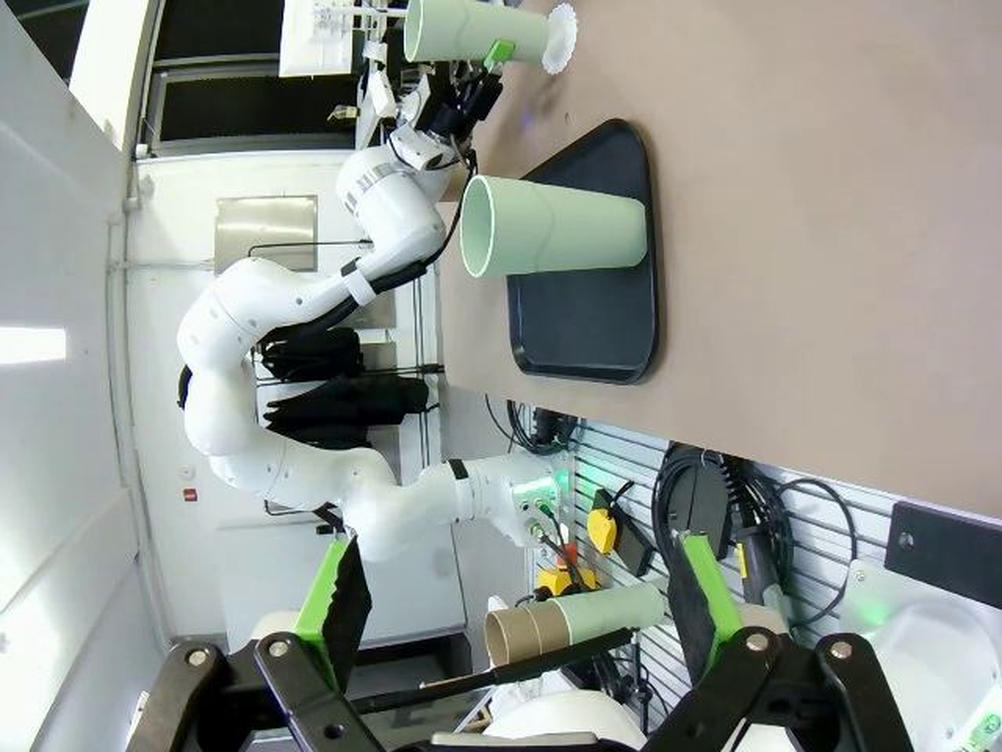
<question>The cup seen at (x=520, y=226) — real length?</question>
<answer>I'd guess 0.170 m.</answer>
